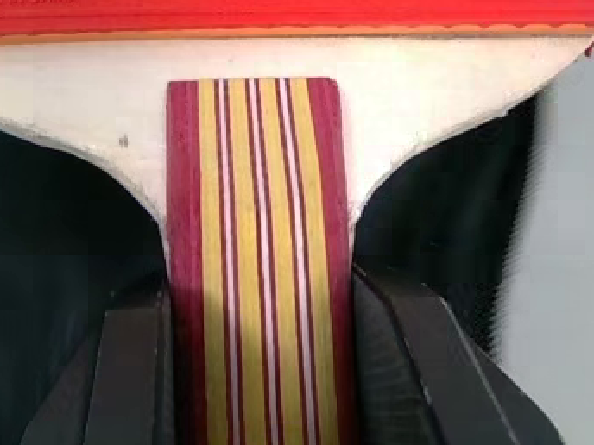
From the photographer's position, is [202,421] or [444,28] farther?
[444,28]

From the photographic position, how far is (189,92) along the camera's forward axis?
0.324 feet

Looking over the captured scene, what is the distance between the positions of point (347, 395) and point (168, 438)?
2.6 cm

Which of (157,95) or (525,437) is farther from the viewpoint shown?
(157,95)

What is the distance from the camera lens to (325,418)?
8.3 centimetres

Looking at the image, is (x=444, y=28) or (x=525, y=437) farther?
(x=444, y=28)

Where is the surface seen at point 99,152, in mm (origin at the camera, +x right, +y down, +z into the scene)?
(-29, -10, 96)

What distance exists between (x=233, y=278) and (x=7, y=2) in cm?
5.5

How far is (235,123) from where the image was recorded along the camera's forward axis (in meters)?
0.097

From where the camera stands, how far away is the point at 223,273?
8.7cm

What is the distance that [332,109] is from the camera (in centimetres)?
10.1

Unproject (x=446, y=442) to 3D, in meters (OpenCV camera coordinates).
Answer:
(0.013, 0.020, 0.065)

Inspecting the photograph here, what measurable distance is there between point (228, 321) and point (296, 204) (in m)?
0.019

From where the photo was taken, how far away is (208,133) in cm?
9.6

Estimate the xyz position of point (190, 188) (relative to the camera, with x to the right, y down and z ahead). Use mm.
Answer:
(-15, -5, 92)

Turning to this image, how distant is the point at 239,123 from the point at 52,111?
28mm

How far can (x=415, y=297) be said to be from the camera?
80 mm

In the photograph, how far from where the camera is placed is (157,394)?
65mm

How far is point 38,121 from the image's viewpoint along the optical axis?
9.7 centimetres

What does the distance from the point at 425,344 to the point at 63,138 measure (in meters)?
0.058
